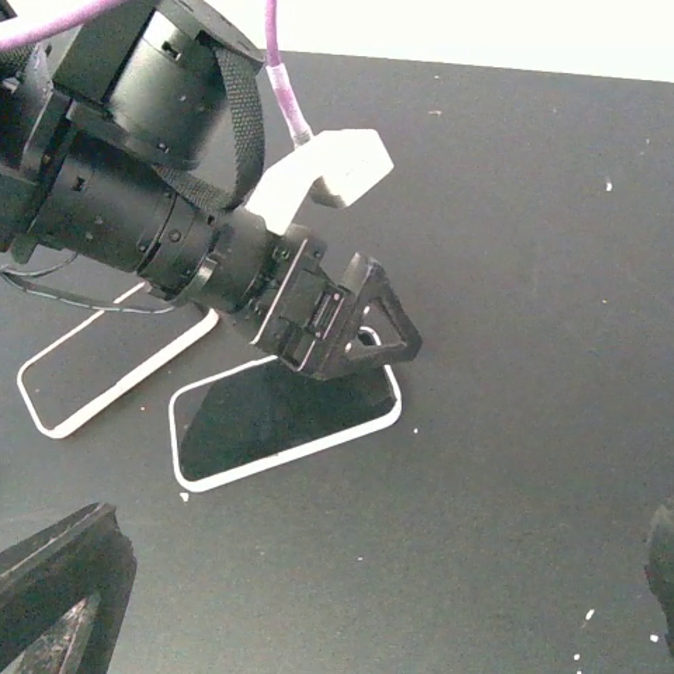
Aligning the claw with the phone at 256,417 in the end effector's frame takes 8.6 centimeters left and 13.8 centimeters down.
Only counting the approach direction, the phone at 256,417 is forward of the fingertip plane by 23.7 centimeters.
